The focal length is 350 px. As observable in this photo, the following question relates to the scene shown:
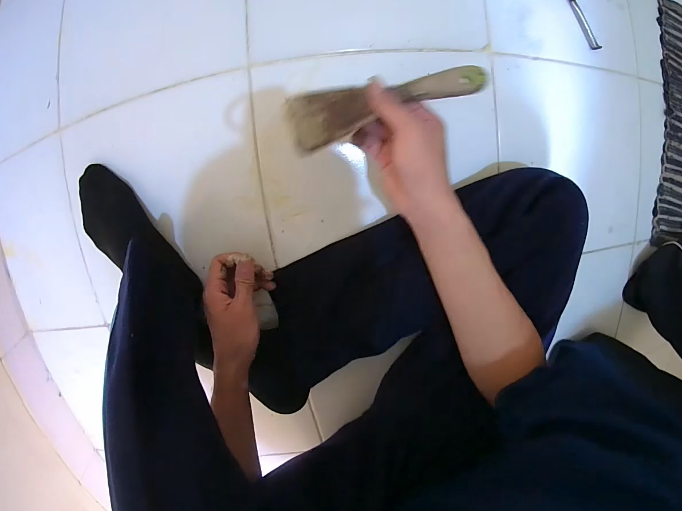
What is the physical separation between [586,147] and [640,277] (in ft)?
0.922

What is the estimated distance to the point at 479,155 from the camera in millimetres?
410

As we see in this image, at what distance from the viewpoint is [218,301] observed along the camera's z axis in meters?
0.360

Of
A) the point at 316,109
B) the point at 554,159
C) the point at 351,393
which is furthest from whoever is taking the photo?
the point at 351,393

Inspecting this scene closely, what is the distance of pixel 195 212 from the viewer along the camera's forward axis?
15.96 inches

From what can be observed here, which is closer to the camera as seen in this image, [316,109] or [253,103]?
[316,109]

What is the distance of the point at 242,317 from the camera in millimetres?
358

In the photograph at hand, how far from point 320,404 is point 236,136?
40.7 centimetres

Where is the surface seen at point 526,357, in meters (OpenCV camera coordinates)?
(0.180, 0.101, 0.299)

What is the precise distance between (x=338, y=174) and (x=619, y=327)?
0.605 metres

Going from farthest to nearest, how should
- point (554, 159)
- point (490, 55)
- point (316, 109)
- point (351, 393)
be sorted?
1. point (351, 393)
2. point (554, 159)
3. point (490, 55)
4. point (316, 109)

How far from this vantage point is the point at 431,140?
0.278 meters

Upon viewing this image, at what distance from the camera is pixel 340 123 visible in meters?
0.293

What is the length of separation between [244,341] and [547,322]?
1.111ft

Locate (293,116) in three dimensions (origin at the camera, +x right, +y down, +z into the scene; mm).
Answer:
(-45, -123, 294)

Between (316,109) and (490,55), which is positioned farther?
(490,55)

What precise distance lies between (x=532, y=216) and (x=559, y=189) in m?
0.048

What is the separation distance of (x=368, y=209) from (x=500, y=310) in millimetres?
194

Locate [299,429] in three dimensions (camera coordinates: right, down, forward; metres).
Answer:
(-0.088, 0.334, 0.614)

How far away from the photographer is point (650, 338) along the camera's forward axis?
1.425 ft

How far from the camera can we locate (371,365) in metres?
0.505

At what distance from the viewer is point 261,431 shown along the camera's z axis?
595mm
